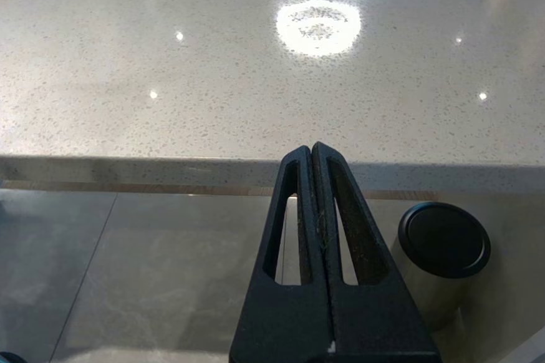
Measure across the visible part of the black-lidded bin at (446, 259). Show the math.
Actual size ≈ 22.9 cm
Edge pixels: (419, 204), (464, 295)
Size in pixels = sqrt((464 - 419)^2 + (295 - 204)^2) = 102 px
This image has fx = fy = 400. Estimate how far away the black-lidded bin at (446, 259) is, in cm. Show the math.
Depth = focal length * actual size / size in pixels = 400 * 22.9 / 102 = 89.8 cm
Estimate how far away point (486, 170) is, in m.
0.349
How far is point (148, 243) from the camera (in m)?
1.251
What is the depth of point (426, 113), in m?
0.391
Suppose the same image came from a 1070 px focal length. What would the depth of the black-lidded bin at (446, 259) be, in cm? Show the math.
Depth = focal length * actual size / size in pixels = 1070 * 22.9 / 102 = 240.2 cm
